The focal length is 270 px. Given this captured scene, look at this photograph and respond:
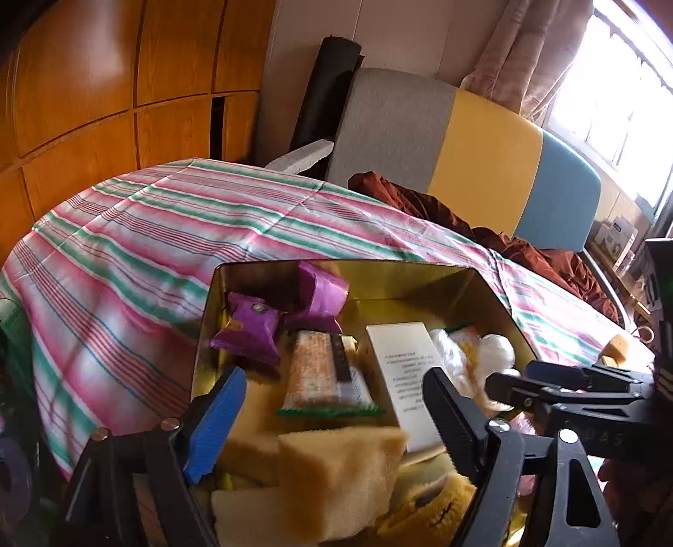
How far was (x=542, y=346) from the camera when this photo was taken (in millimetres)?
277

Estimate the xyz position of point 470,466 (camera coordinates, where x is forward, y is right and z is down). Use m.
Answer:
(0.056, 0.040, 0.056)

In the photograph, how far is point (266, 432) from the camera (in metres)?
0.125

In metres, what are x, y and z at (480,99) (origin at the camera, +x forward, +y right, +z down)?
(0.729, 0.527, -0.654)

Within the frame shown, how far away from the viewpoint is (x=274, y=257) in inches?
12.61

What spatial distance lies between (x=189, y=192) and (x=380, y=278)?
0.390 m

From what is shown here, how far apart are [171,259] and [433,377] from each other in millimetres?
314

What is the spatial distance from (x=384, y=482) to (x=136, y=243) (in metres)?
0.394

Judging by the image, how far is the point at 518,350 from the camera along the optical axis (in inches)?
8.34

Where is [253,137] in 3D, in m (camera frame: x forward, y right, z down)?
(1.190, -0.415, -0.696)

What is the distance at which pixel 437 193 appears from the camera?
35.47 inches

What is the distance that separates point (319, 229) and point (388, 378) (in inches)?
10.56

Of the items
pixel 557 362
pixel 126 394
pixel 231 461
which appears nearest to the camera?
pixel 231 461

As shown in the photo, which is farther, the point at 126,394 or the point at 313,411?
the point at 126,394

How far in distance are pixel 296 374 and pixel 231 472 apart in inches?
3.08

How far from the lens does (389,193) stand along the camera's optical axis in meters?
0.544

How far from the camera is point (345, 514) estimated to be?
0.086 m

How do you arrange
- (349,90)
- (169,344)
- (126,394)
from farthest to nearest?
(349,90)
(169,344)
(126,394)

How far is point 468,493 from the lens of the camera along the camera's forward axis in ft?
0.338

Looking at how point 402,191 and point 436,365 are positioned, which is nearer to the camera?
point 436,365

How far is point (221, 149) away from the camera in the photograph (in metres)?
0.973

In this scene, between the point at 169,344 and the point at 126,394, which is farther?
the point at 169,344

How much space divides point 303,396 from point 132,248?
12.61 inches
